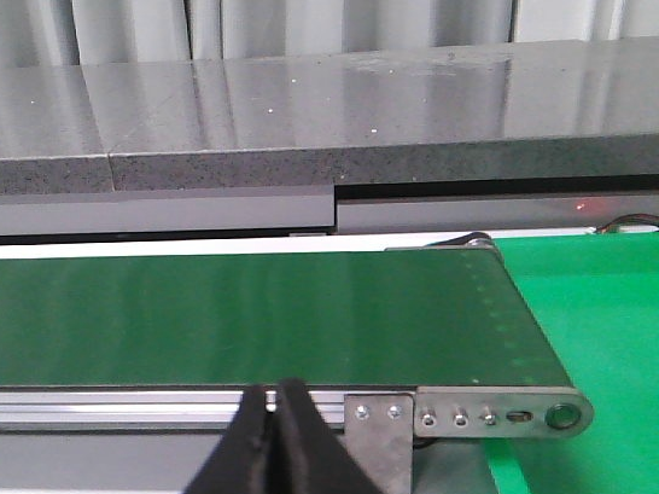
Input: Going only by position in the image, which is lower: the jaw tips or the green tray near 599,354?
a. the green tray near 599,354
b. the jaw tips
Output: b.
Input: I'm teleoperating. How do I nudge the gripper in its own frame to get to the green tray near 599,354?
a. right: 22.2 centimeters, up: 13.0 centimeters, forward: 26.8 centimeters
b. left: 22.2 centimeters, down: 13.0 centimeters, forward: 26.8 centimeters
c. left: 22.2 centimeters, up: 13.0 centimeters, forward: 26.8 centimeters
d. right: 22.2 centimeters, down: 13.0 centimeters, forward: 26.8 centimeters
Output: d.
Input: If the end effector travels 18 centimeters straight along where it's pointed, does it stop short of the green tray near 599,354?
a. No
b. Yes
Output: b.
